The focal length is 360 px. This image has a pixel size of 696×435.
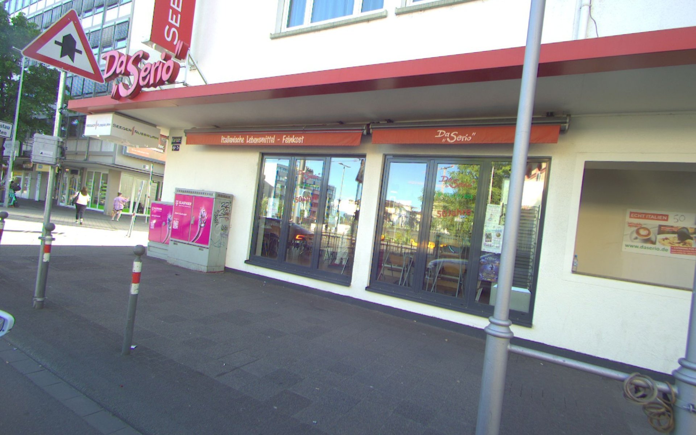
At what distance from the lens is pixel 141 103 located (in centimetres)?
743

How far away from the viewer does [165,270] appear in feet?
27.6

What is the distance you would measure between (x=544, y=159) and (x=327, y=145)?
3.53m

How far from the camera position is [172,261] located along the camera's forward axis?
8.36 meters

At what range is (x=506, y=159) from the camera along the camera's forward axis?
18.0 ft

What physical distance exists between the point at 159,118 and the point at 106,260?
11.0 feet

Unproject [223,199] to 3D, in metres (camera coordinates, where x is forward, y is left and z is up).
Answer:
(7.97, 2.80, 0.60)

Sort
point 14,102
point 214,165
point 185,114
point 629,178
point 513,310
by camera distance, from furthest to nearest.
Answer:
point 14,102 > point 214,165 > point 185,114 > point 629,178 > point 513,310

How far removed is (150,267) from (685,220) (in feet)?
33.0

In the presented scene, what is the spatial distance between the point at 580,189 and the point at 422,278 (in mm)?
2597

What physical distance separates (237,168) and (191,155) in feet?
5.64

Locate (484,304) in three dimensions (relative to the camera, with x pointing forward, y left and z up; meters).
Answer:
(5.53, -2.09, -1.15)

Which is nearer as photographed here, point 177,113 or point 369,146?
point 369,146

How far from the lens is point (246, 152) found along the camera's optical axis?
319 inches

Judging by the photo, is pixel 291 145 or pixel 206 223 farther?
pixel 206 223

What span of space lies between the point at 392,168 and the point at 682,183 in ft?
15.8

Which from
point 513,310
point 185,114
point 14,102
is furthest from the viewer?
point 14,102

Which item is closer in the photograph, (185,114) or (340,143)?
(340,143)

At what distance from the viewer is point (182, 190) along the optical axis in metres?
8.27

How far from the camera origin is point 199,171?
8.86 m

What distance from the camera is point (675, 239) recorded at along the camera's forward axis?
597 cm

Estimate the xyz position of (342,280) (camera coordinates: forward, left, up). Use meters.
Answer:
(6.74, 0.13, -0.96)

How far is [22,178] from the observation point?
3150 cm
